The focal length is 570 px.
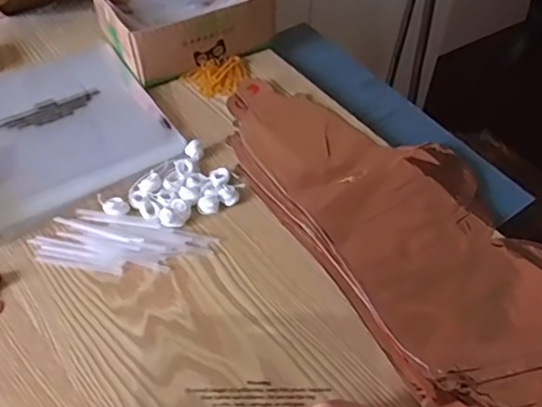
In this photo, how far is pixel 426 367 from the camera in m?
0.466

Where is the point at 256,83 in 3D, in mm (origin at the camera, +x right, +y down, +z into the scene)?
(-15, -138, 689)

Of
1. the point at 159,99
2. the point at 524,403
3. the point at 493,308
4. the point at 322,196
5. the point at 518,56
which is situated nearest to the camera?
the point at 524,403

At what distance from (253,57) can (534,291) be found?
0.443 metres

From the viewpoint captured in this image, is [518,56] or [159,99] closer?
[159,99]

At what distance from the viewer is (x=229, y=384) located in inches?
18.05

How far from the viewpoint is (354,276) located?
0.527 m

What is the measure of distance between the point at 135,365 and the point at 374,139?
13.95 inches

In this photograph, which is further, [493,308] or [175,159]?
[175,159]

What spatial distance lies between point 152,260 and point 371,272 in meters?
0.203

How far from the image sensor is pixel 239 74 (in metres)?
0.714

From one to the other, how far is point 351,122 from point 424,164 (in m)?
0.098

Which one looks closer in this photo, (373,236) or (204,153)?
(373,236)

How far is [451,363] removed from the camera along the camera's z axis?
1.540ft

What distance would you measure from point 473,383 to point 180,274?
0.274 meters

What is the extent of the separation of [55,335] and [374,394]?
27.3 cm

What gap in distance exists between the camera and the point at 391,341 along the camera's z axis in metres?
0.482

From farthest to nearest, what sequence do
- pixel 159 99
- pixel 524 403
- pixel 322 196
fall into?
pixel 159 99 > pixel 322 196 > pixel 524 403

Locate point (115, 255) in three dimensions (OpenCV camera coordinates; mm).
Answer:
(-142, 48, 531)

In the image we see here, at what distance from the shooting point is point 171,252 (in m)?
0.540

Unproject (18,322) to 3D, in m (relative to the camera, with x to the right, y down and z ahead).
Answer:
(-0.214, 0.102, 0.493)

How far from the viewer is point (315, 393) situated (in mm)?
453

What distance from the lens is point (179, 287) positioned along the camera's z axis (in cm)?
51.7
